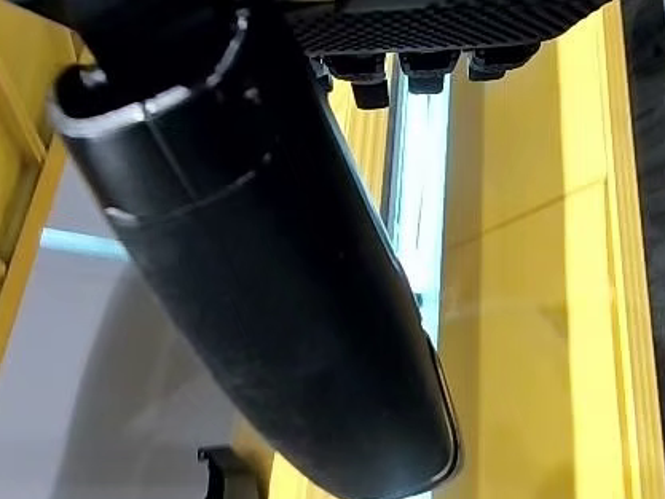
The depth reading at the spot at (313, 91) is 7 cm.
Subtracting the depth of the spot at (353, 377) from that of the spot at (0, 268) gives 57 cm.
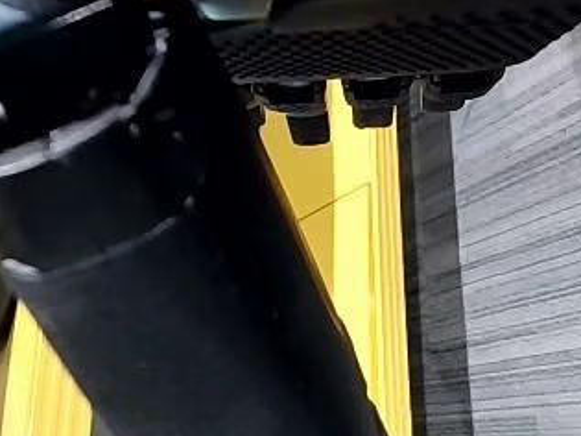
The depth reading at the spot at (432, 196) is 93 cm.
